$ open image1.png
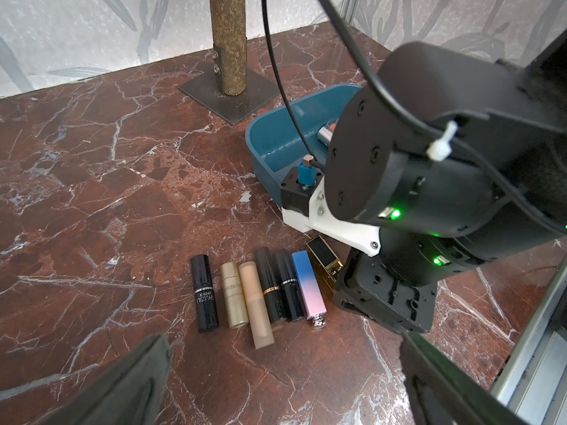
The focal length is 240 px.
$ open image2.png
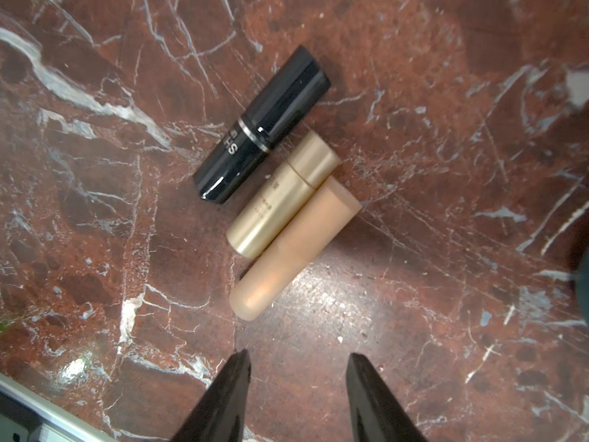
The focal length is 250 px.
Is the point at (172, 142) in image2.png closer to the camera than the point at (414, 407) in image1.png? No.
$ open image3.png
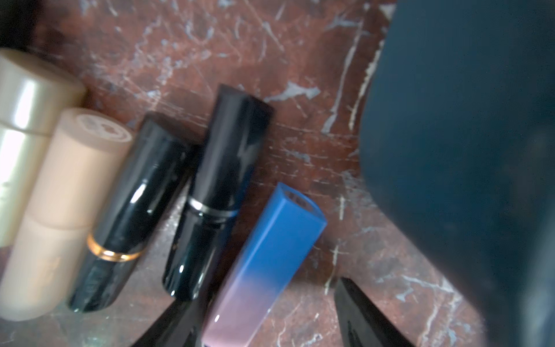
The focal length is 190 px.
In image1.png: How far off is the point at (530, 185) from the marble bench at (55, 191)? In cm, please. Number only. 45.3
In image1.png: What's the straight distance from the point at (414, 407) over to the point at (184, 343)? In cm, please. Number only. 22.4
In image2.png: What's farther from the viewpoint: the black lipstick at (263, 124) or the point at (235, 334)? point at (235, 334)
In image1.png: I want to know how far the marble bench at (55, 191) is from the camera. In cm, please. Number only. 31.2
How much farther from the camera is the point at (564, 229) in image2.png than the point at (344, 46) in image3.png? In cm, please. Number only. 4.3
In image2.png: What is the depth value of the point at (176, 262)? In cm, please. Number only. 15.2
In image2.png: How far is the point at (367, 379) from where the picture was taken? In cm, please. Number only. 7.6
